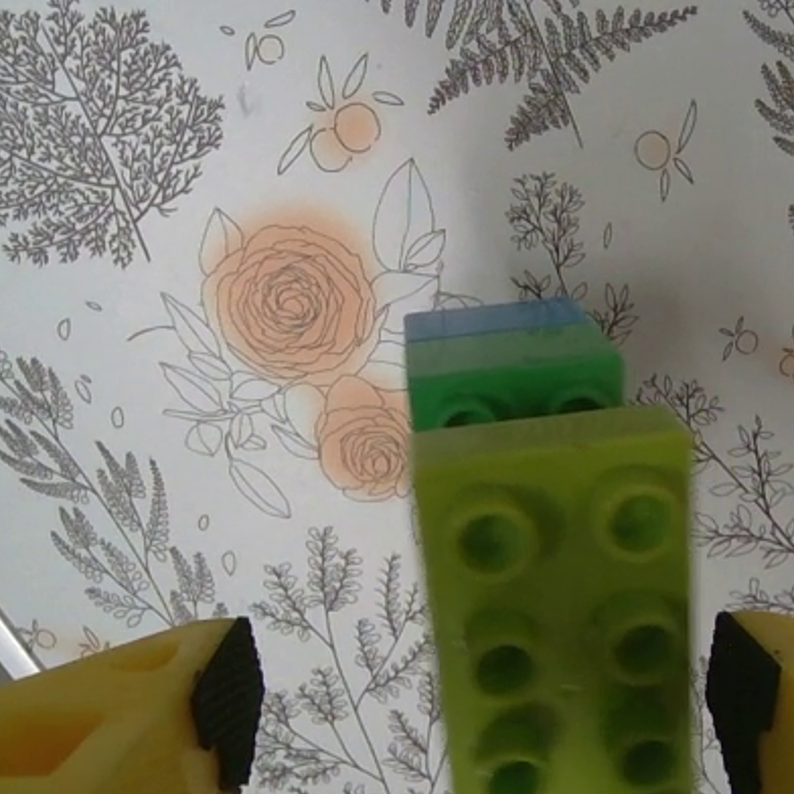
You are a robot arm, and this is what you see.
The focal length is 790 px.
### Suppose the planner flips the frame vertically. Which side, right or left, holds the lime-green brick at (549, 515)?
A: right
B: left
A

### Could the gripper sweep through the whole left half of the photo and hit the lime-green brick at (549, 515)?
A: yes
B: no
B

